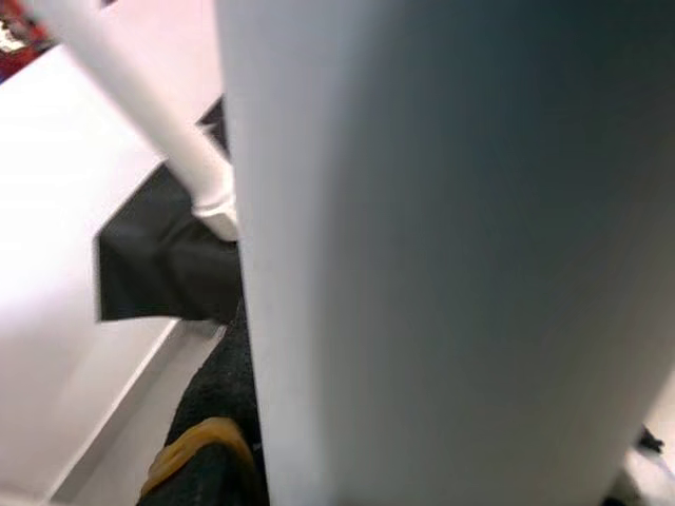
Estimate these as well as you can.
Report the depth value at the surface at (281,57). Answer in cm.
about 4.8cm
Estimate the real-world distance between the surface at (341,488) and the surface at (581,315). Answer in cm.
about 4.2cm
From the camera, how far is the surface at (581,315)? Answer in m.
about 0.051m
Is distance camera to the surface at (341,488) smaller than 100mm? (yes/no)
yes
